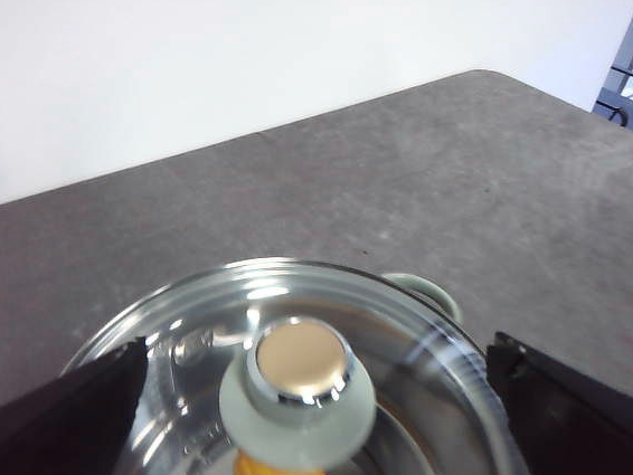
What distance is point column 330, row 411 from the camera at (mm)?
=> 223 mm
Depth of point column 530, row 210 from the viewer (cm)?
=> 65.6 cm
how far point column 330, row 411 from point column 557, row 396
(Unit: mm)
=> 137 mm
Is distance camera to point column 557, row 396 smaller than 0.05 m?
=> nope
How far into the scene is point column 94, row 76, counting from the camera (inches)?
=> 23.1 in
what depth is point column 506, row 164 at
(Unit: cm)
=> 74.2 cm
